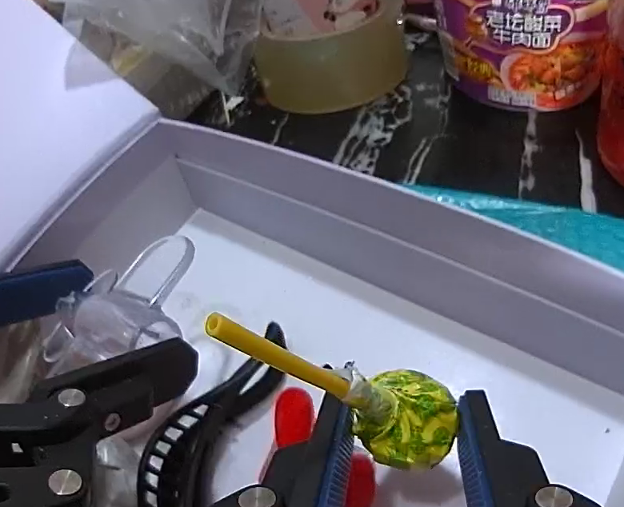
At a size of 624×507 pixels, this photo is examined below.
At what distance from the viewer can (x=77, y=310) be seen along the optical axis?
0.160 metres

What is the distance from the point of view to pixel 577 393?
139 mm

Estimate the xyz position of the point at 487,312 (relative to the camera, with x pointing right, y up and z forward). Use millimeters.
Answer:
(57, -19, 152)

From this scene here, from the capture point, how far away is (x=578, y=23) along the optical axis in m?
0.205

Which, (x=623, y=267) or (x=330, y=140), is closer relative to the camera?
(x=623, y=267)

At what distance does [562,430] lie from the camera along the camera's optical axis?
0.134 metres

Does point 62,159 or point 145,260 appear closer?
point 62,159

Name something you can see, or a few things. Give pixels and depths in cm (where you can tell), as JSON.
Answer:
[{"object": "yellow stick", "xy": [278, 353]}, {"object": "lollipop", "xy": [406, 421], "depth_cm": 10.5}]

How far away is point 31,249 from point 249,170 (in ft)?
0.314

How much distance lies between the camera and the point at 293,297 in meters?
0.195

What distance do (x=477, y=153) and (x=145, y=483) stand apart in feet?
0.709

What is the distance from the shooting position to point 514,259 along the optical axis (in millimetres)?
128

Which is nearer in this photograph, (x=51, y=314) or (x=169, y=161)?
(x=51, y=314)

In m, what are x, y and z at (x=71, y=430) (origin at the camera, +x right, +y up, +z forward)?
(-0.056, -0.038, 0.097)

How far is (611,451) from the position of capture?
0.124m

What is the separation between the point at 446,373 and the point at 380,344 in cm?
2.6

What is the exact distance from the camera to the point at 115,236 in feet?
0.691

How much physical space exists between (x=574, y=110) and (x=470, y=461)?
0.240 meters
